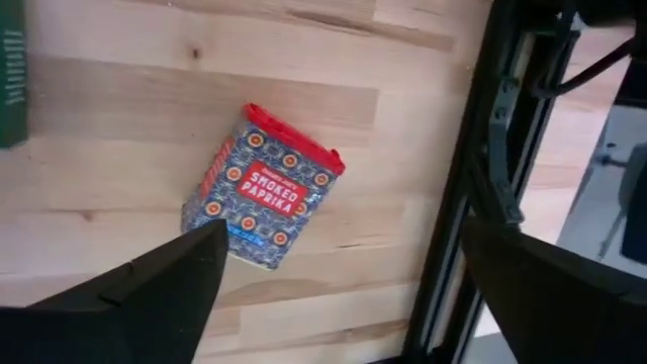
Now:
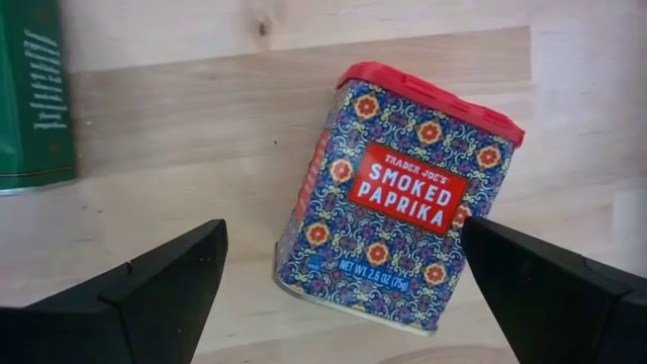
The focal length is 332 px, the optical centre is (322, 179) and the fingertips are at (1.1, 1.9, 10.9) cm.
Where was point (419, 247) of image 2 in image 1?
[273, 222]
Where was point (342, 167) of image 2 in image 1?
[234, 172]
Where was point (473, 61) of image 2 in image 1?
[339, 104]
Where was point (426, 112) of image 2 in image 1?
[290, 150]
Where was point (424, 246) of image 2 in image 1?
[276, 222]
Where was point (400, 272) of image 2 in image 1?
[260, 235]
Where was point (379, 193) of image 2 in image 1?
[255, 189]
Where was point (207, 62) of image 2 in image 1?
[149, 68]
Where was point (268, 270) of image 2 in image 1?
[176, 222]
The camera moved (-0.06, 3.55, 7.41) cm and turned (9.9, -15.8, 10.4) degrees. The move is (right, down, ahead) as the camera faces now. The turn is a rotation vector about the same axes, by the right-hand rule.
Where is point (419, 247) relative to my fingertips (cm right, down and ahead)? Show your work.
Same point in image 1: (273, 222)
Lens distortion: small
Without the rotation = (273, 222) rotated by (-9.9, 15.8, -10.4) degrees = (379, 282)
Shift in x = 379 - 419 = -40 px
Pixels from centre = 379 - 322 = 57 px
Depth = (focal length * move right - pixels from centre * move ahead) / shift = (332 * (-0.06) - 57 * 7.41) / (-40) = (-19.92 - 422.37) / (-40) = -442.29 / (-40) = 11.1 cm
Right of the camera = (x - centre x) * depth / focal length = (419 - 322) * 11.1 / 332 = 3.2 cm
Down from the camera = (y - centre y) * depth / focal length = (247 - 179) * 11.1 / 332 = 2.3 cm
From the fingertips = (right, down, depth) - fingertips = (3.2, 2.3, 11.1) - (1.1, 1.9, 10.9) = (2.1, 0.4, 0.2) cm
If I closed now, would that point be between the fingertips? maybe
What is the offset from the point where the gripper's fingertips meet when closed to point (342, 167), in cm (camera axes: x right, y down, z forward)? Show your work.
Same point in image 1: (234, 172)
Lens distortion: small
Without the rotation = (234, 172) rotated by (-9.9, 15.8, -10.4) degrees = (332, 237)
Shift in y = 237 - 167 = 70 px
Pixels from centre = 237 - 179 = 58 px
Depth = (focal length * move down - pixels from centre * move ahead) / shift = (332 * 3.55 - 58 * 7.41) / 70 = (1178.6 - 429.78) / 70 = 748.82 / 70 = 10.7 cm
Right of the camera = (x - centre x) * depth / focal length = (342 - 322) * 10.7 / 332 = 0.6 cm
Down from the camera = (y - centre y) * depth / focal length = (167 - 179) * 10.7 / 332 = -0.4 cm
From the fingertips = (right, down, depth) - fingertips = (0.6, -0.4, 10.7) - (1.1, 1.9, 10.9) = (-0.5, -2.3, -0.2) cm
If I closed now, would that point be between the fingertips? no
